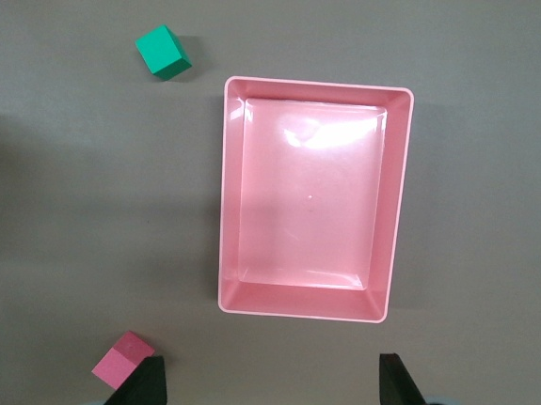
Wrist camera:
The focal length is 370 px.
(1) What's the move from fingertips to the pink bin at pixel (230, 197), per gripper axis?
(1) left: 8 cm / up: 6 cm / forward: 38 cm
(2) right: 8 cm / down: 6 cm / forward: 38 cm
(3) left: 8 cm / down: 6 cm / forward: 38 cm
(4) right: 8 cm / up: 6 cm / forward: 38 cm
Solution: (1)
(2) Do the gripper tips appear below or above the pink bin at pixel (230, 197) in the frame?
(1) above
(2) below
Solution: (2)
